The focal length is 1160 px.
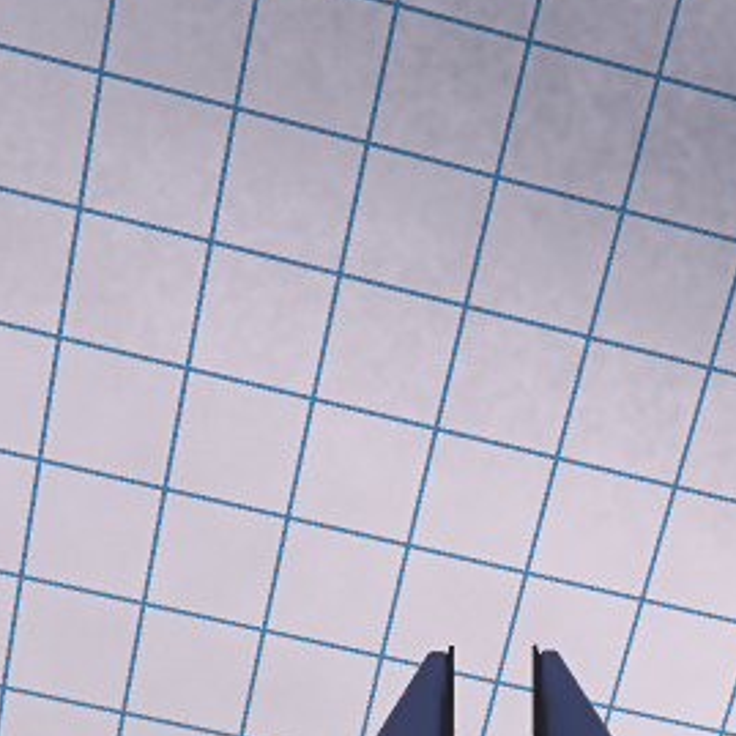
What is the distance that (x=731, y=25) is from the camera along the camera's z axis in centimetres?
23.2

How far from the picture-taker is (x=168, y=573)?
0.257 m

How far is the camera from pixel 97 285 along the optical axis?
25.0 centimetres

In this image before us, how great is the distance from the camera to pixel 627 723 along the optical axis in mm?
252

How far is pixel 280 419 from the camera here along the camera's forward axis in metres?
0.251

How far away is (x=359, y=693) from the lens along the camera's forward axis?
25.7cm
